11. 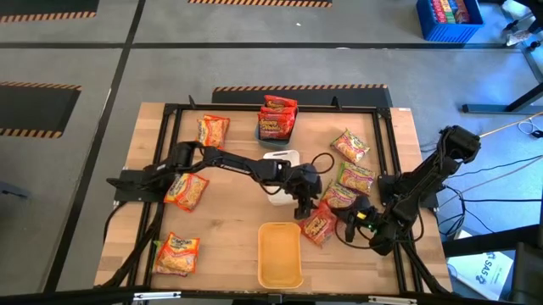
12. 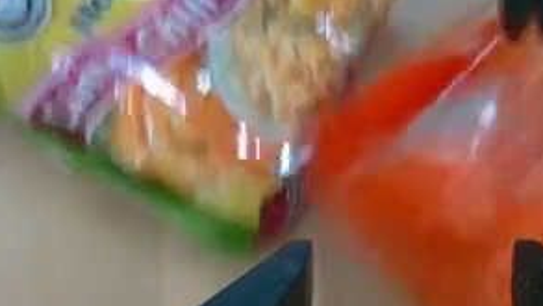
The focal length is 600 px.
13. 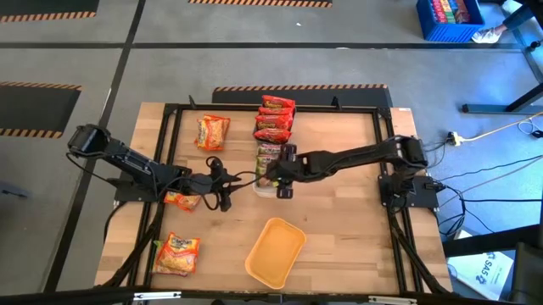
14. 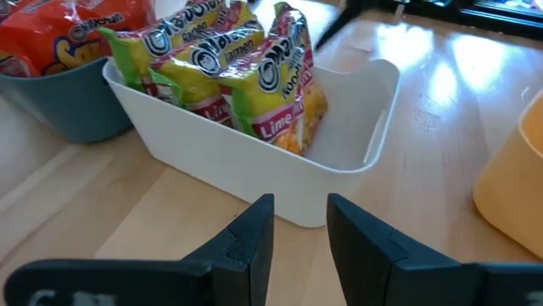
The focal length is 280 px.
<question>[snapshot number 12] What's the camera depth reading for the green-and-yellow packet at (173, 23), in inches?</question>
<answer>6.9 inches</answer>
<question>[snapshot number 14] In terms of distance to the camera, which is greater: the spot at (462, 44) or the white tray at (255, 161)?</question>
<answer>The spot at (462, 44)</answer>
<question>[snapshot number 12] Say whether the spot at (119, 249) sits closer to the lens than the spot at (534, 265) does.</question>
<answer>Nope</answer>
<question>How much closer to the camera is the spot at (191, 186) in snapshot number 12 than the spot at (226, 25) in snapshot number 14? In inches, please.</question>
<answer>2.3 inches</answer>
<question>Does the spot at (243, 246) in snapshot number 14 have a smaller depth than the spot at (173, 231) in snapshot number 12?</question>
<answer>Yep</answer>
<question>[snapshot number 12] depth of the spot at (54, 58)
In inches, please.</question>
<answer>6.8 inches</answer>
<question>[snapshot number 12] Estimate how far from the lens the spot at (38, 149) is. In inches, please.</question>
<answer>7.3 inches</answer>
